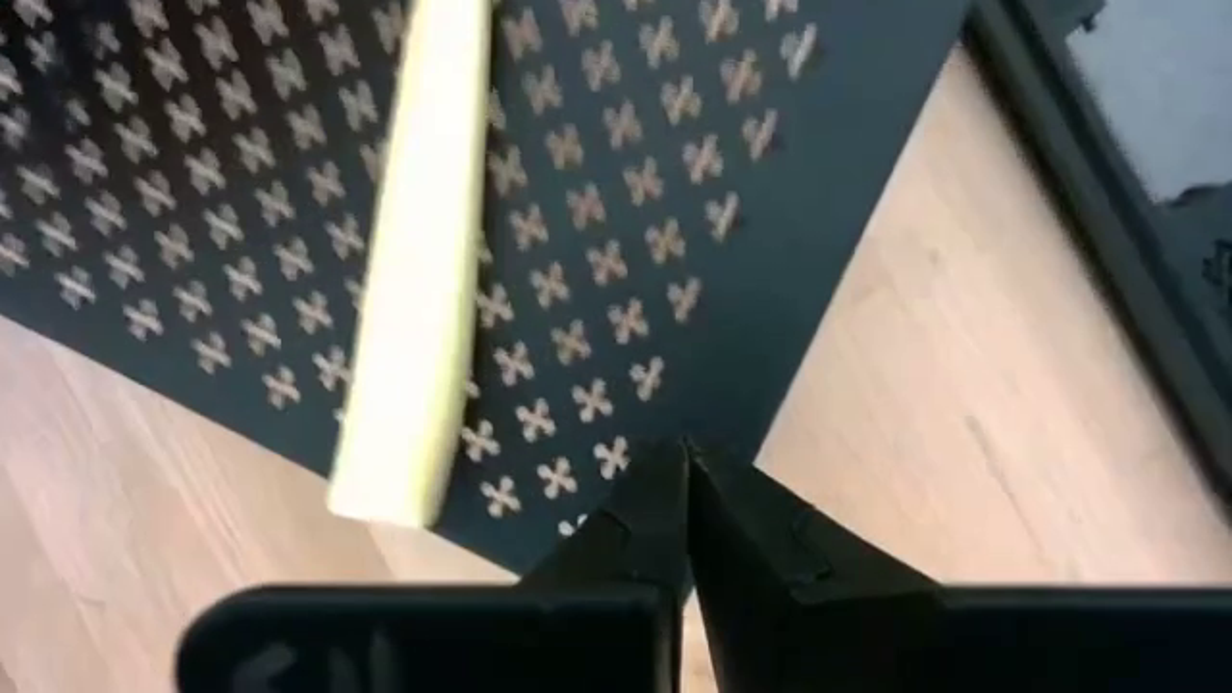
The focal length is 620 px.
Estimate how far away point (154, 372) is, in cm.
12.3
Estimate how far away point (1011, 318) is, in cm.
23.4
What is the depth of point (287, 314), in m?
0.12
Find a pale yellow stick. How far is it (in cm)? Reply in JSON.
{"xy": [409, 270], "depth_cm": 11.3}
